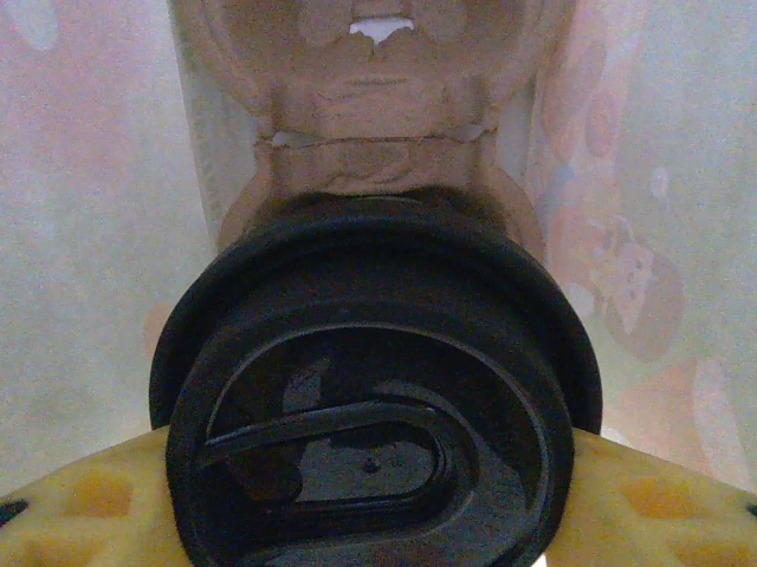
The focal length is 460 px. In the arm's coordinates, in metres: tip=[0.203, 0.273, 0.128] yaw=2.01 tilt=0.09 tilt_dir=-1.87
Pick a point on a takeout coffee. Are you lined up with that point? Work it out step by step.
Takeout coffee: pixel (374, 354)
Where the gripper would land: (385, 453)
Gap right in the picture ≈ -0.001 m
Gap up in the picture ≈ 0.026 m
Picture right, in the arm's axes = (cos(yaw), sin(yaw)) = (cos(2.01), sin(2.01)) = (-0.425, 0.905)
Picture up, in the arm's axes = (-sin(yaw), cos(yaw)) = (-0.905, -0.425)
Move = gap right · picture right + gap up · picture up = -0.001 · (-0.425, 0.905) + 0.026 · (-0.905, -0.425) = (-0.023, -0.012) m
Target = tip + move = (0.203, 0.273) + (-0.023, -0.012) = (0.180, 0.261) m
Length of the move = √((-0.023)² + (-0.012)²) = 0.026 m
Lined up (within 0.02 m)? 0.026 ≥ 0.02, so no
